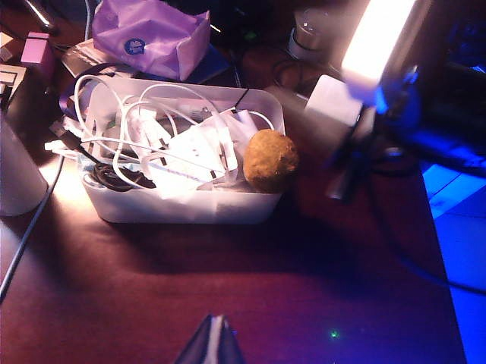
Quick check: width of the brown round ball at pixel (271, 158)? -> 0.055 meters
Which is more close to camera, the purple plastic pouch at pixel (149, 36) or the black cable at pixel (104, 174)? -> the black cable
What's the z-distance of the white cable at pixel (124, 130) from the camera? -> 0.397 meters
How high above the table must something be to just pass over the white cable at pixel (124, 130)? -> 0.091 meters
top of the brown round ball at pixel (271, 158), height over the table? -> 0.121 meters
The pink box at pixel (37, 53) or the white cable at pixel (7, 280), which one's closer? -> the white cable
